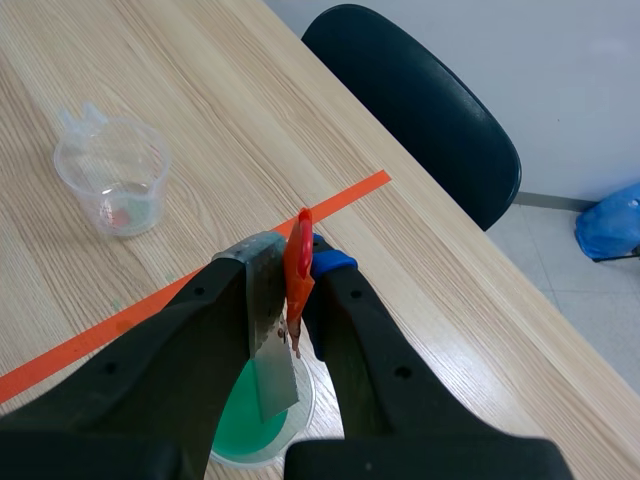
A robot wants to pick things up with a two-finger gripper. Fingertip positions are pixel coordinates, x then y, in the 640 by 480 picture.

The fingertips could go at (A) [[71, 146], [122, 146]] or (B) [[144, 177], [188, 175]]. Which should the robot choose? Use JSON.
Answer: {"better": "B", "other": "finger_hits_object"}

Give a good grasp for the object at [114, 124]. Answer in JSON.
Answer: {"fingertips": [[50, 163], [150, 173]]}

